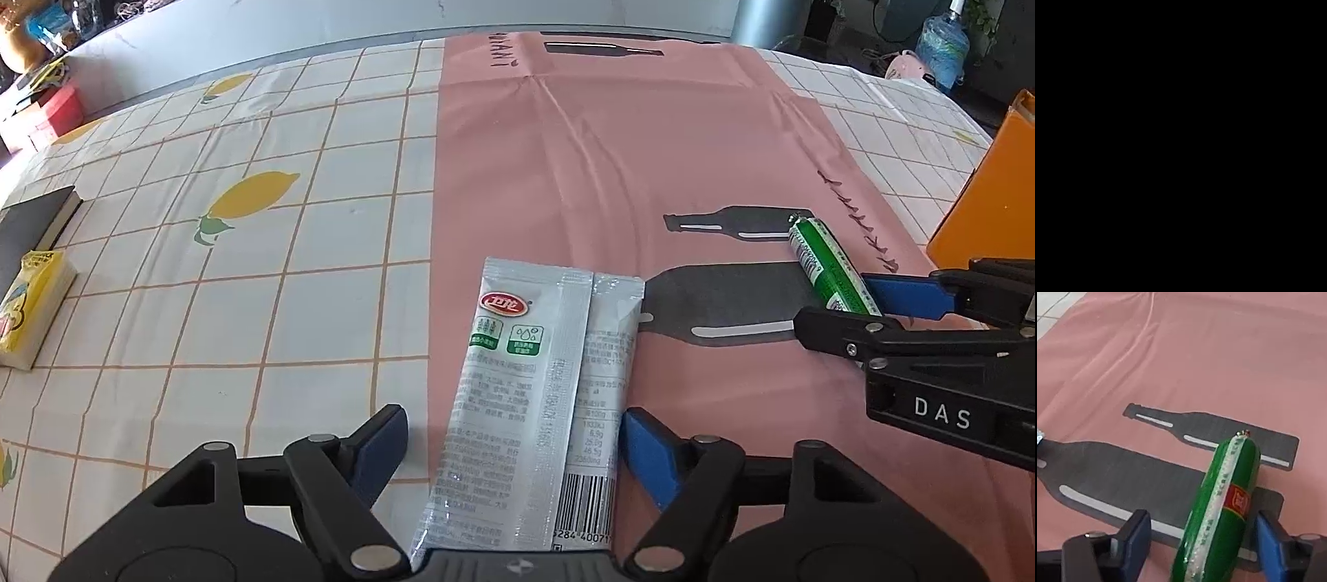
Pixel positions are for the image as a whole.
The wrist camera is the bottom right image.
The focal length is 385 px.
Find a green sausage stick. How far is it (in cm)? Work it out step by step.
Position in the image: (1217, 524)
Endpoints: (1189, 511), (1244, 529)
Size in pixels = √((1244 − 1189)² + (529 − 511)²) = 58 px
Actual size ≈ 2.1 cm
Depth = focal length × actual size ÷ size in pixels = 385 × 2.1 ÷ 58 = 13.9 cm
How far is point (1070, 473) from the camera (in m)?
0.189
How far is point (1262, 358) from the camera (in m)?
0.257
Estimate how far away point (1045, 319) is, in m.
0.303
